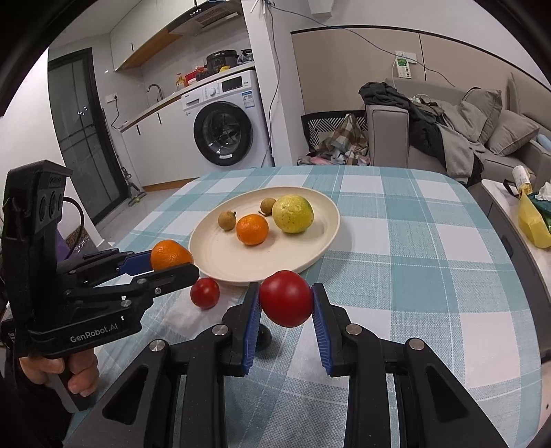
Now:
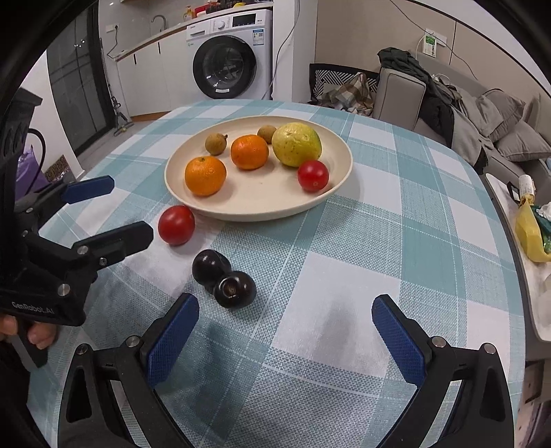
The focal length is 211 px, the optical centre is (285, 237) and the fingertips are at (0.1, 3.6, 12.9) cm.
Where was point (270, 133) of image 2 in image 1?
[270, 205]
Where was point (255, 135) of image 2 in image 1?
[255, 214]
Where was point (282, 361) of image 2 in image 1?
[296, 386]
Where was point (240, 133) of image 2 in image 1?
[246, 208]
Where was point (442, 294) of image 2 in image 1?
[432, 314]
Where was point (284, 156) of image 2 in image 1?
[283, 226]
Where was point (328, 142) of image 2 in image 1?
[320, 204]
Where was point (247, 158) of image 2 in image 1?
[250, 236]
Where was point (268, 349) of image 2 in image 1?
[284, 378]
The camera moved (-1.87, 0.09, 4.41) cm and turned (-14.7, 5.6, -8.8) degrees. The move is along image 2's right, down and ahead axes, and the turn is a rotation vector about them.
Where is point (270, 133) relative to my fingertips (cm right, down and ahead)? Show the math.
Match in image 1: (270, 205)
Lens distortion: too large to triangulate
Depth by eye ~ 24.4 cm
Right of the camera ~ -1.9 cm
Down from the camera ~ -13.1 cm
From the fingertips = (right, down, depth) - fingertips = (-1.9, -13.1, 24.4) - (0.1, 3.6, 12.9) = (-2.0, -16.7, 11.5) cm
Between the fingers? no
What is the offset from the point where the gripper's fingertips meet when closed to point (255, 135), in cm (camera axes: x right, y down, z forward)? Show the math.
Match in image 1: (255, 214)
Lens distortion: too large to triangulate
Depth by eye ~ 21.1 cm
Right of the camera ~ -3.3 cm
Down from the camera ~ -11.1 cm
From the fingertips = (right, down, depth) - fingertips = (-3.3, -11.1, 21.1) - (0.1, 3.6, 12.9) = (-3.4, -14.7, 8.2) cm
Between the fingers? no
